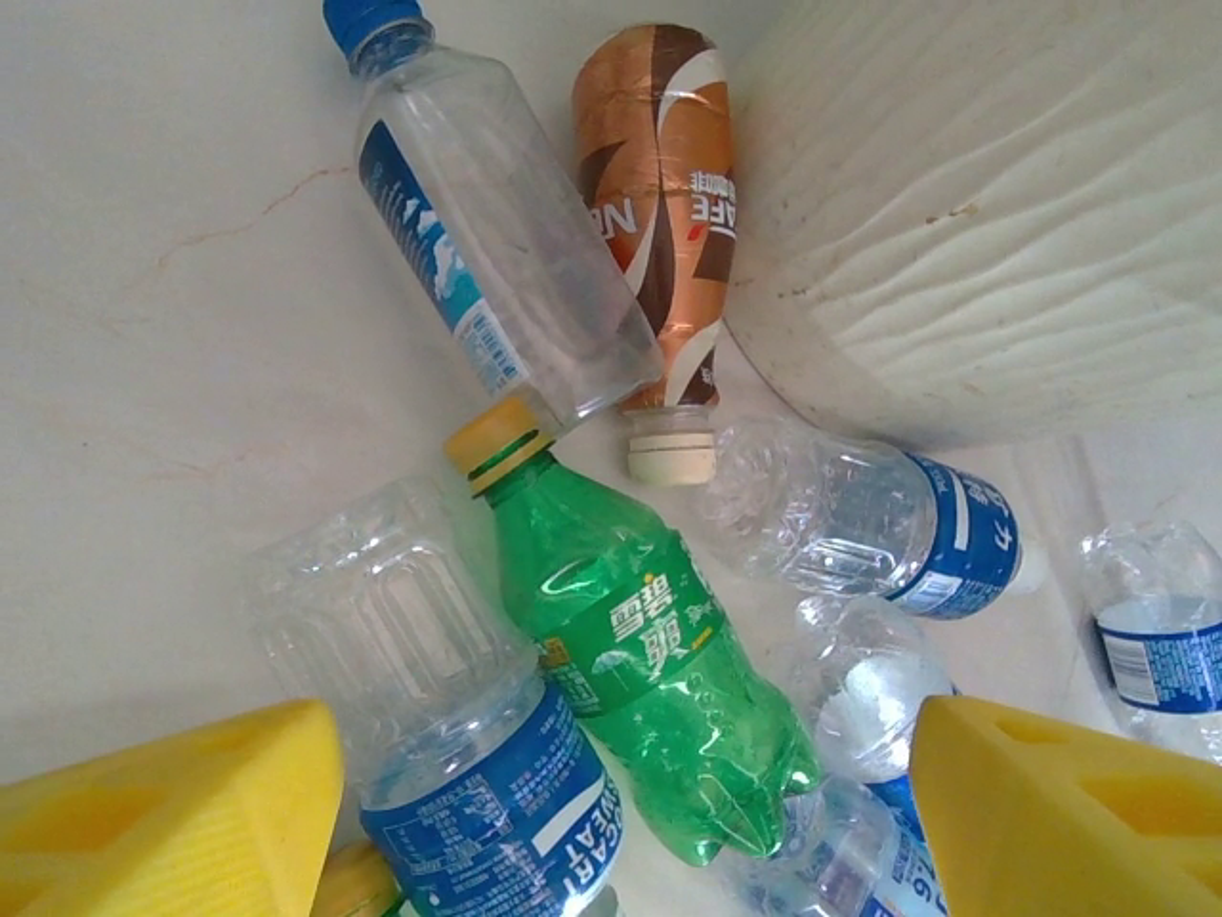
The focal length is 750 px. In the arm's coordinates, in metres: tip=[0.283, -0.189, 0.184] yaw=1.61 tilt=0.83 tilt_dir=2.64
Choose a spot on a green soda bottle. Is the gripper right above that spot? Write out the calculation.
Green soda bottle: pixel (631, 629)
Going straight down, the gripper lands at: (409, 690)
Error right in the picture ≈ 0.064 m
Error up in the picture ≈ 0.015 m
Picture right, in the arm's axes = (cos(yaw), sin(yaw)) = (cos(1.61), sin(1.61)) = (-0.039, 0.999)
Picture up, in the arm's axes = (-sin(yaw), cos(yaw)) = (-0.999, -0.039)
Move = error right × picture right + error up × picture up = 0.064 × (-0.039, 0.999) + 0.015 × (-0.999, -0.039) = (-0.017, 0.063) m
New position = tip + move = (0.283, -0.189) + (-0.017, 0.063) = (0.266, -0.126) m
Distance to move = √((-0.017)² + 0.063²) = 0.065 m
Lined up (within 0.02 m)? 0.065 ≥ 0.02, so no
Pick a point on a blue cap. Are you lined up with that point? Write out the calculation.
Blue cap: pixel (350, 27)
Going straight down, the gripper lands at: (409, 690)
Error right in the picture ≈ -0.026 m
Error up in the picture ≈ 0.204 m
Picture right, in the arm's axes = (cos(yaw), sin(yaw)) = (cos(1.61), sin(1.61)) = (-0.039, 0.999)
Picture up, in the arm's axes = (-sin(yaw), cos(yaw)) = (-0.999, -0.039)
Move = error right × picture right + error up × picture up = -0.026 × (-0.039, 0.999) + 0.204 × (-0.999, -0.039) = (-0.203, -0.034) m
New position = tip + move = (0.283, -0.189) + (-0.203, -0.034) = (0.080, -0.223) m
Distance to move = √((-0.203)² + (-0.034)²) = 0.206 m
Lined up (within 0.02 m)? 0.206 ≥ 0.02, so no
